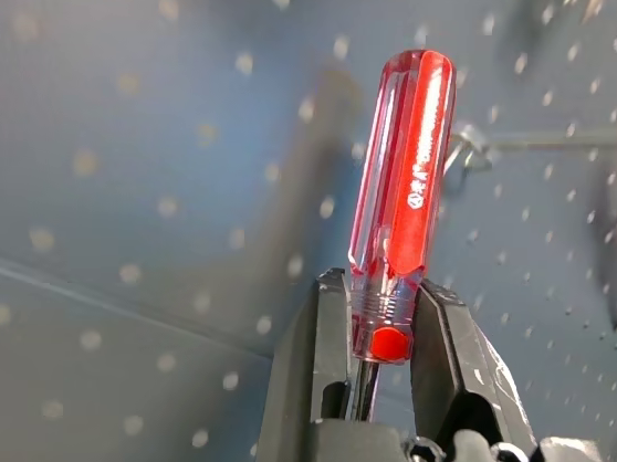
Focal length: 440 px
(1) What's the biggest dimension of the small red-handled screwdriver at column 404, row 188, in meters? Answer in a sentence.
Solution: The physical length of the small red-handled screwdriver at column 404, row 188 comes to roughly 0.106 m.
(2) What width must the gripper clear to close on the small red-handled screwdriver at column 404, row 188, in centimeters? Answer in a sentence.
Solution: To grasp the small red-handled screwdriver at column 404, row 188, the gripper must open about 3.2 cm.
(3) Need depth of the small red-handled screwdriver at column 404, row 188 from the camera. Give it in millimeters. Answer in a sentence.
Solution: The small red-handled screwdriver at column 404, row 188 lies at roughly 168 mm from the camera.
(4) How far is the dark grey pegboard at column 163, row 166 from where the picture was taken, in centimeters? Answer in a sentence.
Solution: The dark grey pegboard at column 163, row 166 sits 14.4 cm from the camera.
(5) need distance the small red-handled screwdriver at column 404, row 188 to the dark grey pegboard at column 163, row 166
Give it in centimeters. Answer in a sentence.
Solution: A straight line from the small red-handled screwdriver at column 404, row 188 to the dark grey pegboard at column 163, row 166 would be 8.6 cm long.
